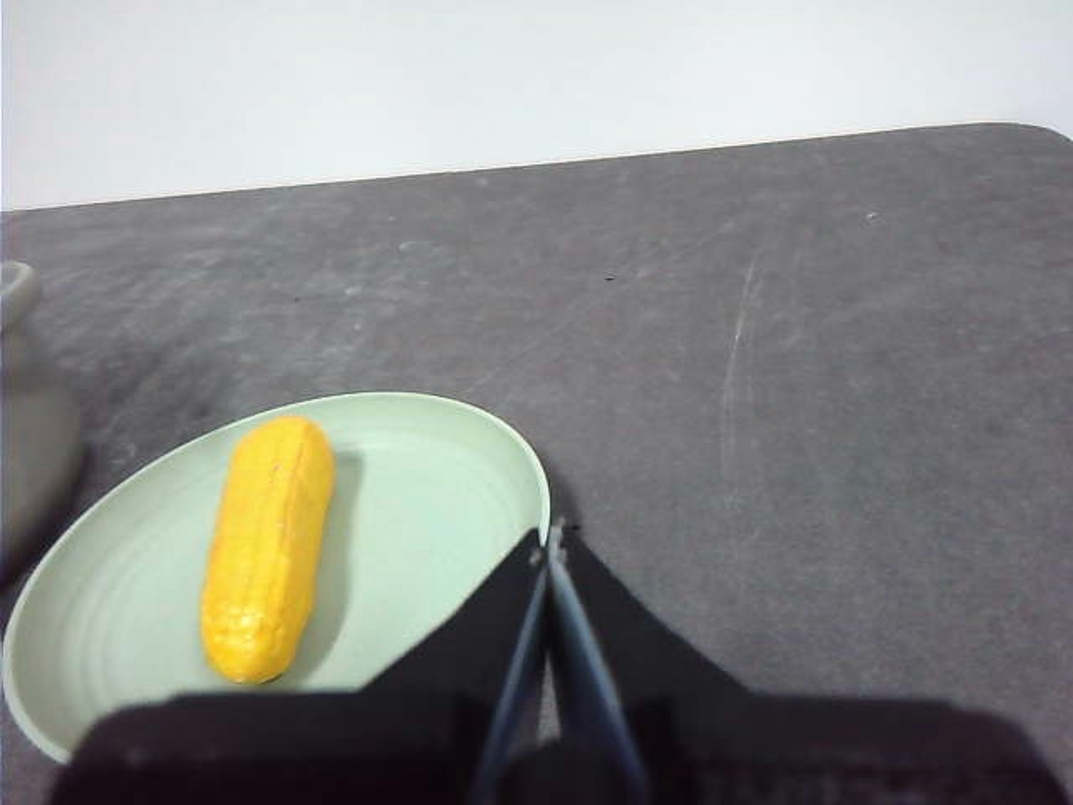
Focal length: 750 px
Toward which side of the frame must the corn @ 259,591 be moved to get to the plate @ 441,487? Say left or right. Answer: right
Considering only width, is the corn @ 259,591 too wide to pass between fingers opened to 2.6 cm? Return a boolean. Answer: true
